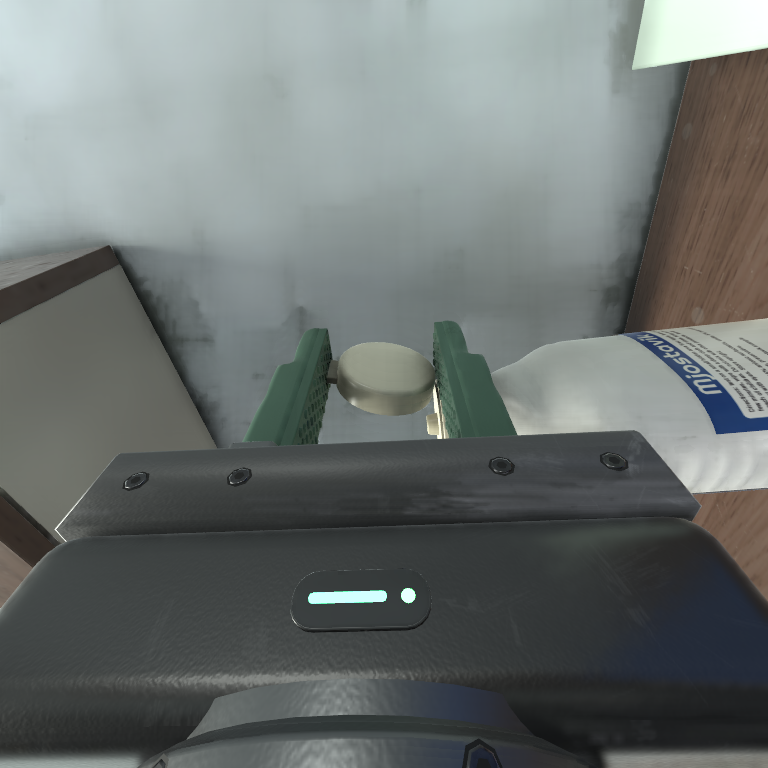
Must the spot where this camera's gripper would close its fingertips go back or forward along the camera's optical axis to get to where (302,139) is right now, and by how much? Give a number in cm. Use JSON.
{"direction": "forward", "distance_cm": 13.8}

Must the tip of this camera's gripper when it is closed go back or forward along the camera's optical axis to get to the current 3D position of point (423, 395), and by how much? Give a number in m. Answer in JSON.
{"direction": "back", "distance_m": 0.022}

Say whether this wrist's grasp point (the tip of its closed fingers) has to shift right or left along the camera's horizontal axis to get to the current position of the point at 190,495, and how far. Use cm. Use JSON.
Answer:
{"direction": "left", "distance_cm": 3.5}

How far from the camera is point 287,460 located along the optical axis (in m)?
0.076

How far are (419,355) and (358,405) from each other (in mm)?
37

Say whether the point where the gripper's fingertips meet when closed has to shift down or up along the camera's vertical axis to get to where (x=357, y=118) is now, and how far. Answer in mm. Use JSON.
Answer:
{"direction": "up", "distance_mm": 191}

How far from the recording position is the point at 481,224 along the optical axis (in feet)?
1.100

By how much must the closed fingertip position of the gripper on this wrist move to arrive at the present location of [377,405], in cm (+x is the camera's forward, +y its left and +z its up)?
(-2.7, 0.2, -2.5)

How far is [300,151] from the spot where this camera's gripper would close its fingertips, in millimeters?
234

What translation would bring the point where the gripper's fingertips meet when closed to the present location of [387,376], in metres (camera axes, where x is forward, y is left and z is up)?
(-0.021, -0.002, -0.014)

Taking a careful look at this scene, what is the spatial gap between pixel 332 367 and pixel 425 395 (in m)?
0.039

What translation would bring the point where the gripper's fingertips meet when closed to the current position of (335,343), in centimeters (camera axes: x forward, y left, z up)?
(24.1, 5.2, 2.7)

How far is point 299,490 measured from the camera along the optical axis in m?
0.069

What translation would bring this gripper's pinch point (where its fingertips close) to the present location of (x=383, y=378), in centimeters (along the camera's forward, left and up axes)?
(-2.3, -0.1, -1.5)

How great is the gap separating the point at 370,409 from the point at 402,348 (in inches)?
1.45

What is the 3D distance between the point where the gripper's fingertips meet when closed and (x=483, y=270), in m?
0.236

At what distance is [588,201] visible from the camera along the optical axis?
0.324 metres

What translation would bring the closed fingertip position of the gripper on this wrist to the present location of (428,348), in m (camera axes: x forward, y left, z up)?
(0.244, -0.049, 0.022)

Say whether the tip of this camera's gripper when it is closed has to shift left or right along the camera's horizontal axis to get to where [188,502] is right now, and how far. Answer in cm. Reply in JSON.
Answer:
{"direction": "left", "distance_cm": 3.5}

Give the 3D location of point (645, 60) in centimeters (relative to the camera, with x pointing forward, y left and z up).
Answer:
(21.9, -15.3, 18.9)
